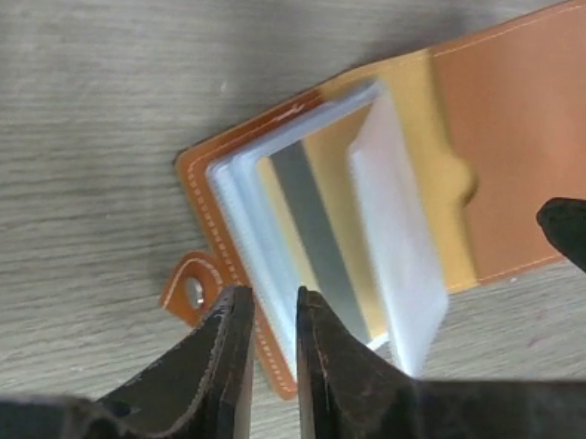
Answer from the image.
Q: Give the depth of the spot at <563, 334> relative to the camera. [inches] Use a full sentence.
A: The range from the camera to the spot at <563, 334> is 12.3 inches.
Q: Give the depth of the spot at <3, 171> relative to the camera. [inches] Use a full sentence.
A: The range from the camera to the spot at <3, 171> is 6.3 inches.
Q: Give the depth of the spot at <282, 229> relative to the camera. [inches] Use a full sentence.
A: The range from the camera to the spot at <282, 229> is 7.6 inches.
